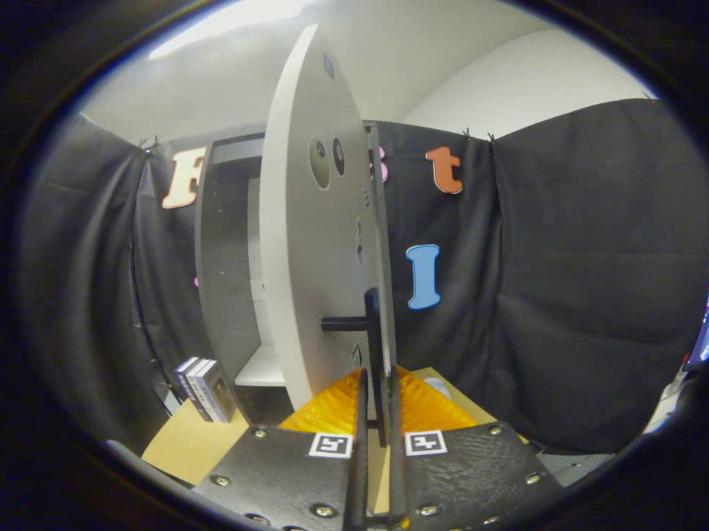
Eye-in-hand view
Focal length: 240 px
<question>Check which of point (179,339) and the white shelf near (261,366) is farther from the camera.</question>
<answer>point (179,339)</answer>
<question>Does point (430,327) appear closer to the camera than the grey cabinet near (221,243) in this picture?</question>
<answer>nope</answer>
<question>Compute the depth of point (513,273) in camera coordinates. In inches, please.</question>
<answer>36.9 inches</answer>
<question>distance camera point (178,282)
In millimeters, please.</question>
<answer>770 millimeters</answer>
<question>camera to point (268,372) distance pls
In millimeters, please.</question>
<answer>505 millimeters</answer>
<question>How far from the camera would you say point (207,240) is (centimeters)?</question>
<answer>42.0 centimeters</answer>
